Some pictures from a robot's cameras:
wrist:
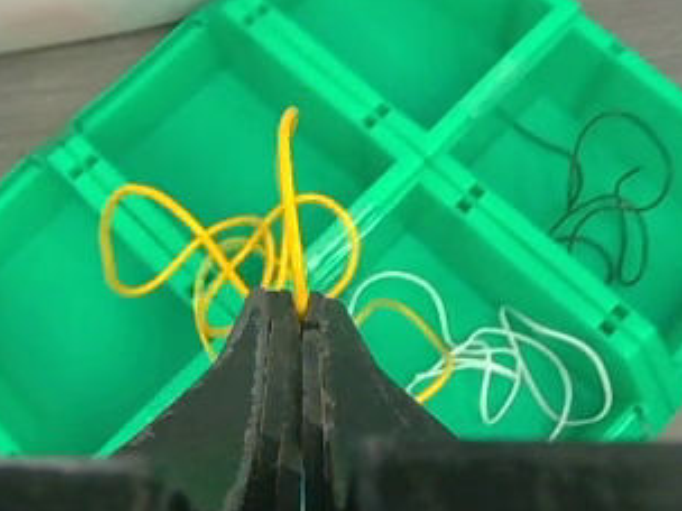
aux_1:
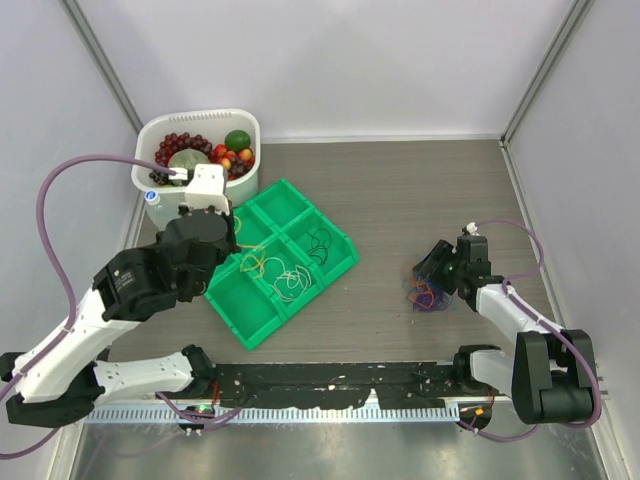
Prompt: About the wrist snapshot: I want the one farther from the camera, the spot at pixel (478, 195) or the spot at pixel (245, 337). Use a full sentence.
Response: As for the spot at pixel (478, 195) and the spot at pixel (245, 337), the farther away is the spot at pixel (478, 195).

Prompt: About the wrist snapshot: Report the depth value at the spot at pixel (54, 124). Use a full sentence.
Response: The spot at pixel (54, 124) sits 53.2 cm from the camera.

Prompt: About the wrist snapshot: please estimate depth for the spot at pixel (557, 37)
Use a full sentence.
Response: Along the camera's viewing axis, the spot at pixel (557, 37) is 45.6 cm out.

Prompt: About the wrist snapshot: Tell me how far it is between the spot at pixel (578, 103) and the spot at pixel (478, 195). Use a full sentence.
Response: The spot at pixel (478, 195) lies at a distance from the spot at pixel (578, 103) of about 11.3 cm.

